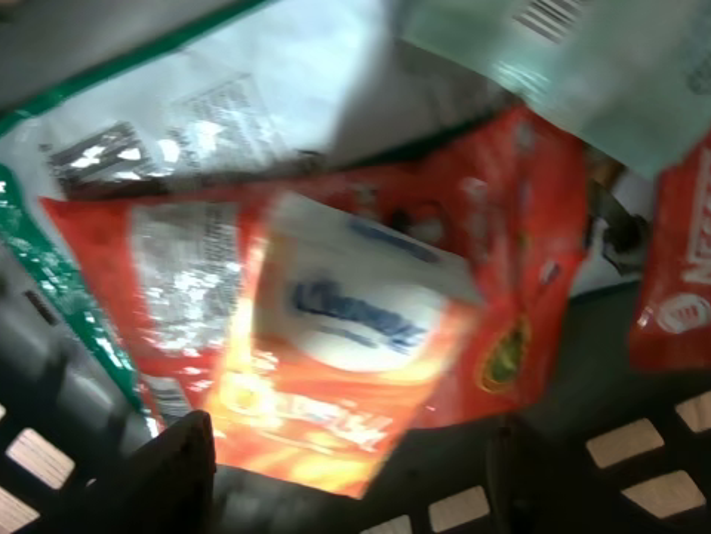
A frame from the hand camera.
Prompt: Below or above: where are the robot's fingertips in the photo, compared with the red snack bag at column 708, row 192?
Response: below

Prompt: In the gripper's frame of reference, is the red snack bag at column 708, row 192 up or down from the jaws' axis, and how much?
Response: up 3.1 cm

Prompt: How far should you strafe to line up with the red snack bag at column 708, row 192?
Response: right 10.4 cm

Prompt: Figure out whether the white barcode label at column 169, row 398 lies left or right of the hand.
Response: left

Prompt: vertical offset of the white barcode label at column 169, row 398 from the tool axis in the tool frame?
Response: down 3.3 cm

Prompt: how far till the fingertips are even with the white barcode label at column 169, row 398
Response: approx. 4.9 cm

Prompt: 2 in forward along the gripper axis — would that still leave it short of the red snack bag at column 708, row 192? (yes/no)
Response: yes

